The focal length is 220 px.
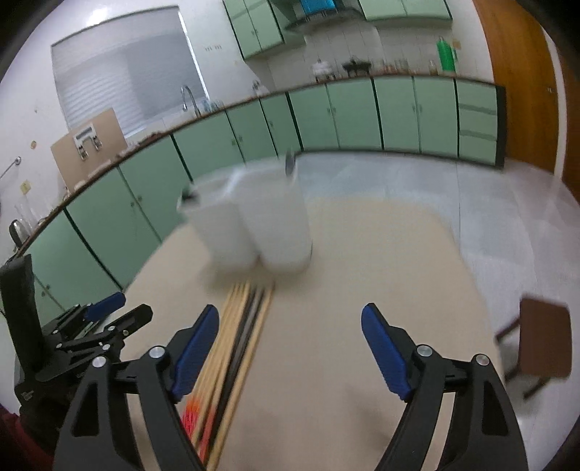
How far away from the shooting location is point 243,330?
0.23 meters

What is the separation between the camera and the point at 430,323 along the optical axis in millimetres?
176

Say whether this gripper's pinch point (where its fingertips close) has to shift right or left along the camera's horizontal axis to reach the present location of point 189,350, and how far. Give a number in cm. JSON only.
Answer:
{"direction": "left", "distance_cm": 4.1}

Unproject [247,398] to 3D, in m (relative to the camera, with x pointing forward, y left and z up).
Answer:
(0.169, 0.040, -0.141)

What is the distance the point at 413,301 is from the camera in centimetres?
20.1

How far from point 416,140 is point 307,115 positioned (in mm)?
1127

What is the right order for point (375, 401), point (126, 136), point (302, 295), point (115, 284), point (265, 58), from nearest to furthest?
point (375, 401)
point (302, 295)
point (115, 284)
point (126, 136)
point (265, 58)

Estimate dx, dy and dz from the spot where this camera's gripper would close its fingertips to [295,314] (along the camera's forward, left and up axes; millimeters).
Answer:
(104, -5, -37)

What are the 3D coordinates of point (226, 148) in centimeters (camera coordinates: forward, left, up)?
(157.2, 50.0, 77.0)

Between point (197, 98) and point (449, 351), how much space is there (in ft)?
8.13

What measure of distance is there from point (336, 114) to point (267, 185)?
205.0 centimetres

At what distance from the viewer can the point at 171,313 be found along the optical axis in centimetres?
27.9

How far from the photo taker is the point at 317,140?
2.18m

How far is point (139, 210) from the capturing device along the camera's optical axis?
1.18 meters

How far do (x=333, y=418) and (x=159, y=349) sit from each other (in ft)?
0.49

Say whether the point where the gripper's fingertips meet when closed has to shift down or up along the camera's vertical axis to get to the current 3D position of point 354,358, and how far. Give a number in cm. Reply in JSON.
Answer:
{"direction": "down", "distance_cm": 6.5}

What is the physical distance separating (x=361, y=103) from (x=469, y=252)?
1579mm

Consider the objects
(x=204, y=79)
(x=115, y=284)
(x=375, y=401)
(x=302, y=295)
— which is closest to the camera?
(x=375, y=401)

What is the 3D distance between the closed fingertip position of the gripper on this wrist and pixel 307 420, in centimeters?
10.9

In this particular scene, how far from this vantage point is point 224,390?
177 millimetres

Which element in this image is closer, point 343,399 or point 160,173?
point 343,399

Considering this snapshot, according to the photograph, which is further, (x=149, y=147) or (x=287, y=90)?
(x=287, y=90)

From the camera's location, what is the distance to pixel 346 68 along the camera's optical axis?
1.60m

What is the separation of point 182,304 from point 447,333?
0.33 m

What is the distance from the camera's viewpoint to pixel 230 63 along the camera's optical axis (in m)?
1.84

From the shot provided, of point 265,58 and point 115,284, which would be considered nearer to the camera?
point 115,284

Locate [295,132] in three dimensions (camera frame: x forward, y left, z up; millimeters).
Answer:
(2215, -63, 1250)
